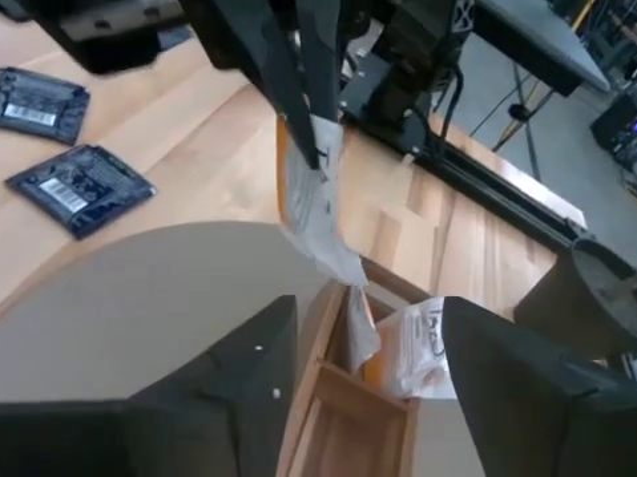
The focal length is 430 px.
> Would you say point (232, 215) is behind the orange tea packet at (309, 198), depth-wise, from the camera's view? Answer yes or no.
Yes.
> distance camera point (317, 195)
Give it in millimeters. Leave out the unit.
162
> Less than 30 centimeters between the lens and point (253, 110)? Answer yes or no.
No.
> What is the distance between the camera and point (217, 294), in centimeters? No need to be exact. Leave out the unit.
32
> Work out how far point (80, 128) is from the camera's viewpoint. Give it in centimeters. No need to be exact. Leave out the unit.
36
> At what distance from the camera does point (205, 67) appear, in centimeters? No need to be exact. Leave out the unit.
49
